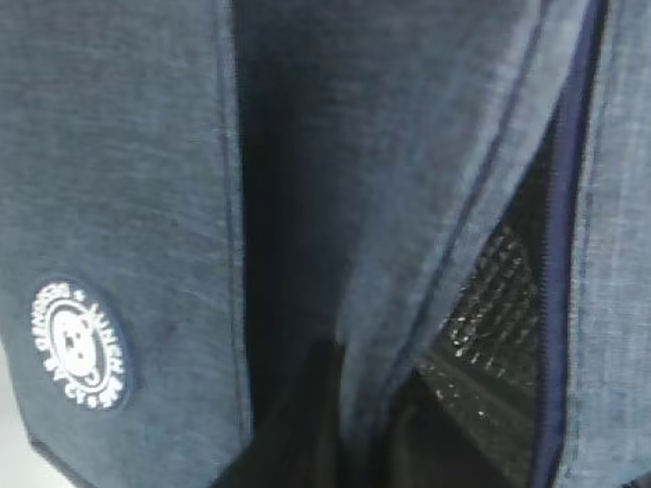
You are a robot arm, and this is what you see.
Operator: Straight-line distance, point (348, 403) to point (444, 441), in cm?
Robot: 1.7 centimeters
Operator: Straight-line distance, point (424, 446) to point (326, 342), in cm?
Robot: 3.2 centimeters
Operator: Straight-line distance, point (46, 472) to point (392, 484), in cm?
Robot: 23.6 centimeters
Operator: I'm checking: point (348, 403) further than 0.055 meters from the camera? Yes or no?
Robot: yes
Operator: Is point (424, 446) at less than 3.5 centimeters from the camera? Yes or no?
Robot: no
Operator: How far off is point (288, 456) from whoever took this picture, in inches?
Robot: 3.3 inches
